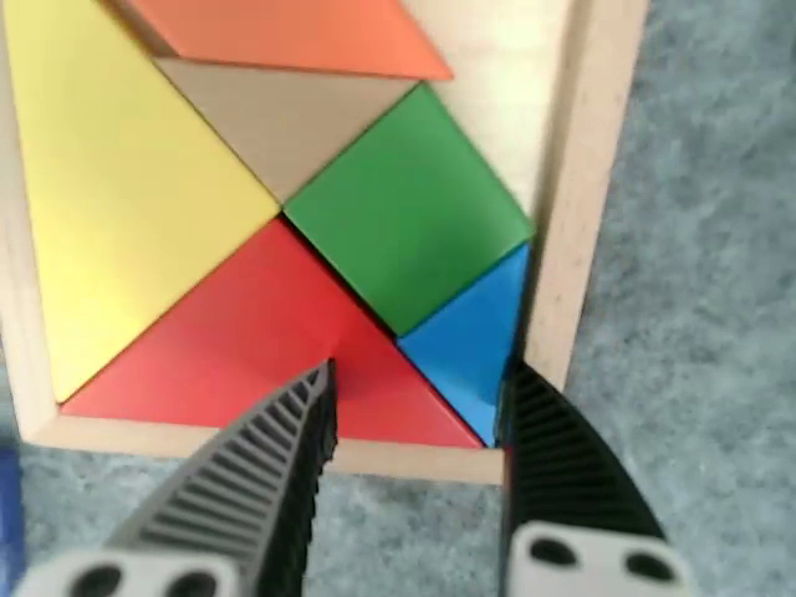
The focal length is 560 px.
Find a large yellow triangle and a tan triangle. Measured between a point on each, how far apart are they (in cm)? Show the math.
Large yellow triangle: pixel (117, 210), depth ≈ 10.0 cm
Tan triangle: pixel (280, 123), depth ≈ 9.4 cm
Gap across the image ≈ 3.3 cm
Depth gap = 10.0 − 9.4 = 0.6 cm
Distance = √(gap across the image² + depth gap²) = √(3.3² + 0.6²) = 3.4 cm
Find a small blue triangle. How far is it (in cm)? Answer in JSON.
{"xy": [465, 341], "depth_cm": 10.9}
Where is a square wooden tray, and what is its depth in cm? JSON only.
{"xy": [583, 210], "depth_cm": 10.0}
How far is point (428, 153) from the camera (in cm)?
9.5
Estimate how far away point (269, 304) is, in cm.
10.5
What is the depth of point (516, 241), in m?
0.102
